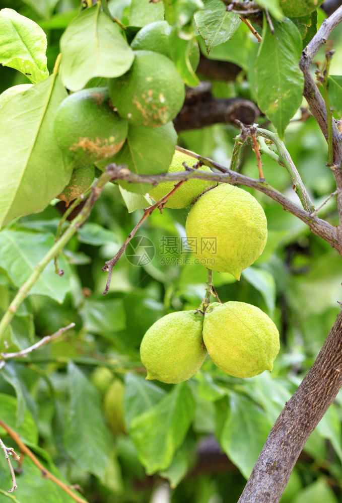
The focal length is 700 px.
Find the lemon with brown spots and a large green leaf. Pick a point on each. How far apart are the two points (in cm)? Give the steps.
Lemon with brown spots: pixel (148, 91), depth ≈ 52.6 cm
Large green leaf: pixel (280, 73), depth ≈ 56.1 cm
Gap across the image ≈ 10.7 cm
Depth gap = 56.1 - 52.6 = 3.5 cm
Distance = √(gap across the image² + depth gap²) = √(10.7² + 3.5²) = 11.3 cm
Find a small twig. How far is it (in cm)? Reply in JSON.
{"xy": [132, 233], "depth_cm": 60.0}
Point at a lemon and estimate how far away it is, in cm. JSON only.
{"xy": [226, 229], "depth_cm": 61.9}
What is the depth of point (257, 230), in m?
0.63
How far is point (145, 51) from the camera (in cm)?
54.3
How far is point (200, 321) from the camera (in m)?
0.69
